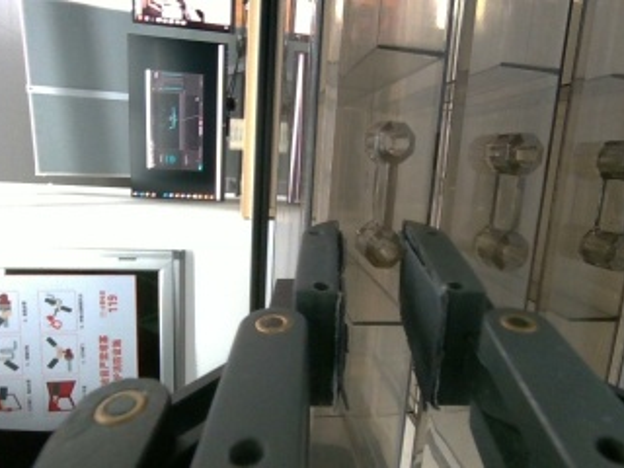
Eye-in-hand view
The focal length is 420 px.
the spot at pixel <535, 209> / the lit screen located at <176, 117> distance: 161 centimetres
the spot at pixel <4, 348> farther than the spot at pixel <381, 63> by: 121 centimetres
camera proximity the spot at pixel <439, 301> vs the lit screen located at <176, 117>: the spot at pixel <439, 301>
